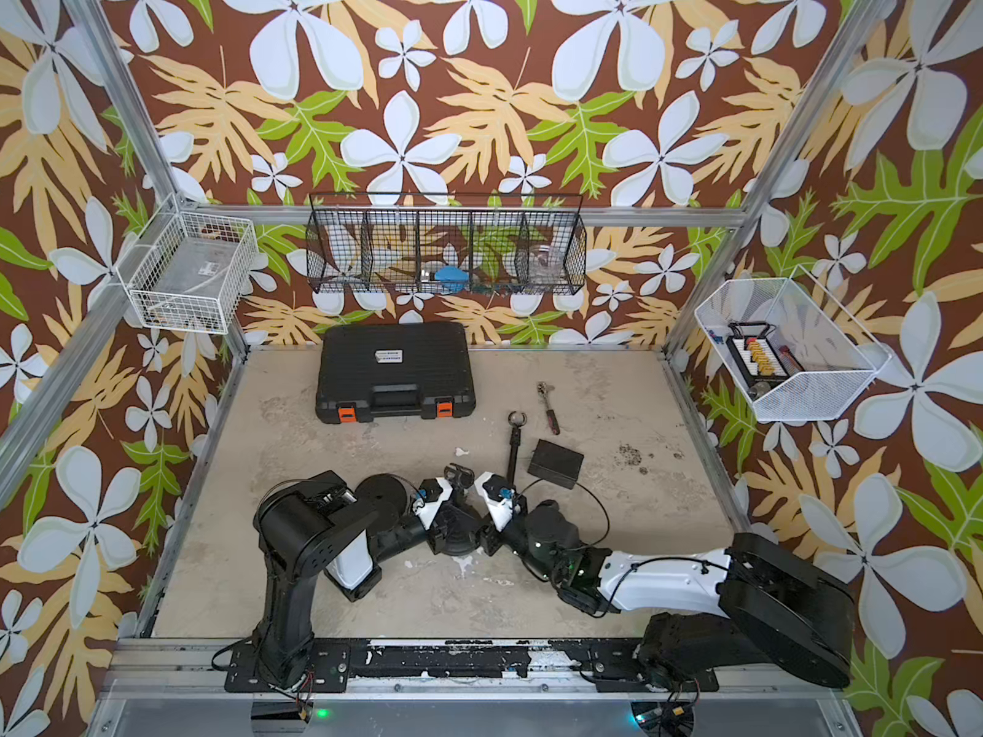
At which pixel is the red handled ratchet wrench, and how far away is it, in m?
(542, 387), 1.120 m
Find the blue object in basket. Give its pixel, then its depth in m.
(453, 279), 0.965 m
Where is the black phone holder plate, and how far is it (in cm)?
(558, 465), 96.0 cm
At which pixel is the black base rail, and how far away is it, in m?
(281, 670), 0.640 m
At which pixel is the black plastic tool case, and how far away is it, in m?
(366, 370), 1.087 m
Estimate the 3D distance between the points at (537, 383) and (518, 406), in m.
0.088
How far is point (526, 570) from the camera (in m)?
0.863
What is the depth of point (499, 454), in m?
1.019
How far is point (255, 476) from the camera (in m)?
0.990
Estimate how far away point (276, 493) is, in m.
0.544
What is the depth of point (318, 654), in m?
0.767
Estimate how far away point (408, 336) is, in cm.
119.1
